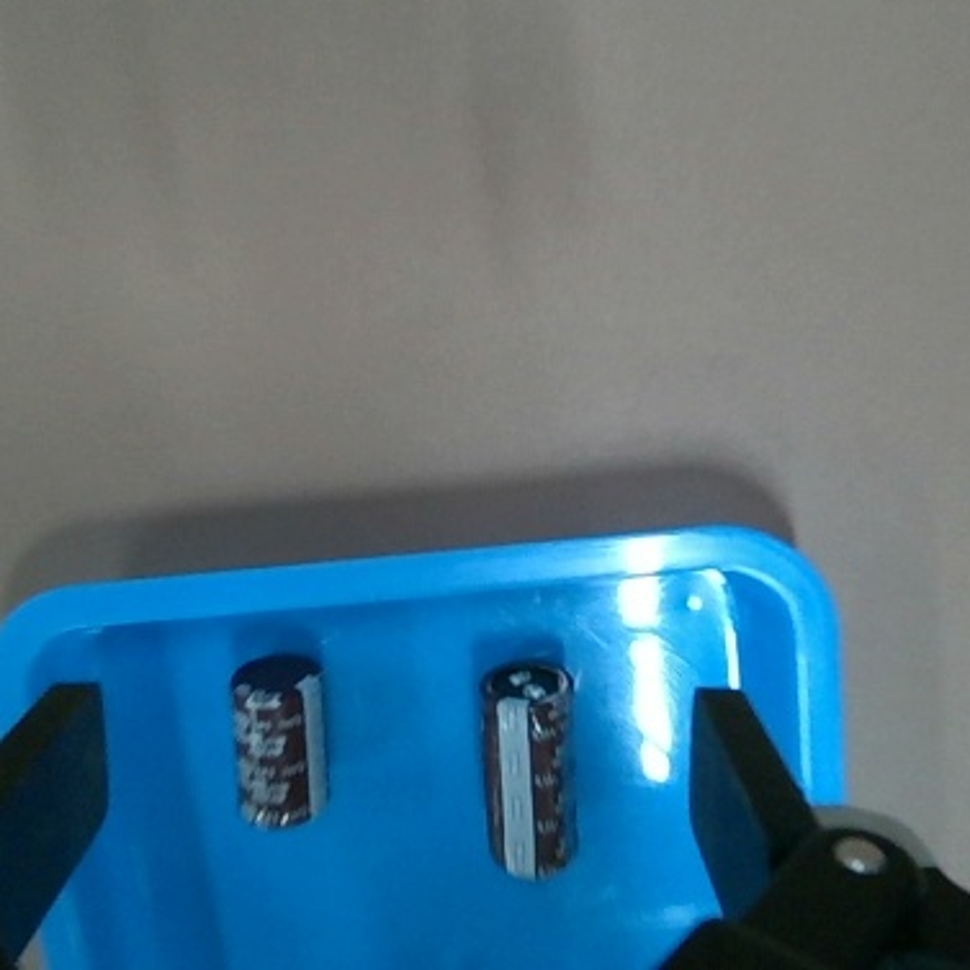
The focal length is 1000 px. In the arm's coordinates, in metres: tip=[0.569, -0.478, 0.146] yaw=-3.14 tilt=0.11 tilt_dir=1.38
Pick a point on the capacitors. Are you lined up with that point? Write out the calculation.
Capacitors: at (276, 739)
Going straight down, the gripper lands at: (439, 462)
Gap right in the picture: about -0.050 m
Gap up in the picture: about -0.080 m
Picture right, in the arm's axes = (cos(yaw), sin(yaw)) = (cos(-3.14), sin(-3.14)) = (-1.000, -0.002)
Picture up, in the arm's axes = (-sin(yaw), cos(yaw)) = (0.002, -1.000)
Move = gap right * picture right + gap up * picture up = -0.050 * (-1.000, -0.002) + (-0.080) * (0.002, -1.000) = (0.050, 0.080) m
New position = tip + move = (0.569, -0.478) + (0.050, 0.080) = (0.619, -0.398) m
Distance to move = sqrt(0.050^2 + 0.080^2) = 0.094 m
Lined up (within 0.02 m)? 0.094 >= 0.02, so no
